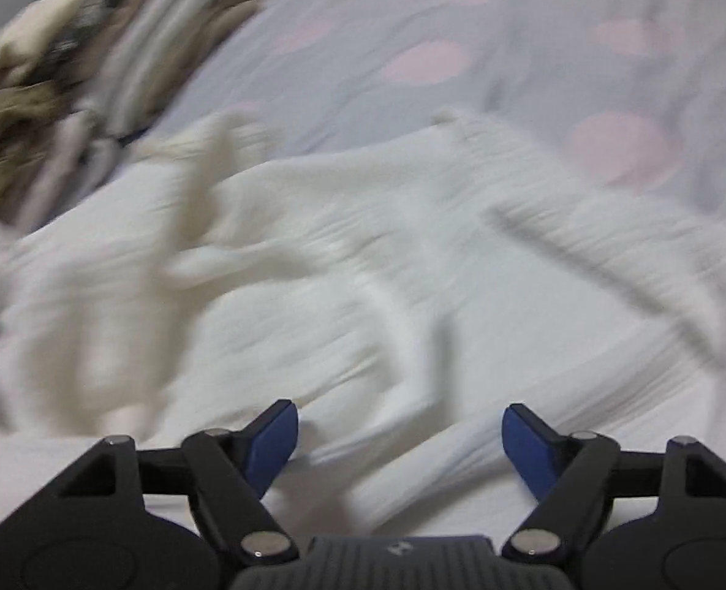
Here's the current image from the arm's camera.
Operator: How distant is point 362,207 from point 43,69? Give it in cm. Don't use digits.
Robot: Thirty-nine centimetres
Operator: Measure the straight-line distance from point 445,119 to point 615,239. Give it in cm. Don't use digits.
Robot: Fourteen centimetres
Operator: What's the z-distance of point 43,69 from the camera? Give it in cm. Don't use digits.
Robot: Thirty-four centimetres
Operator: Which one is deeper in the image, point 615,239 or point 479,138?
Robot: Point 479,138
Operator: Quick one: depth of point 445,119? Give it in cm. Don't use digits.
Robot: Twenty-eight centimetres
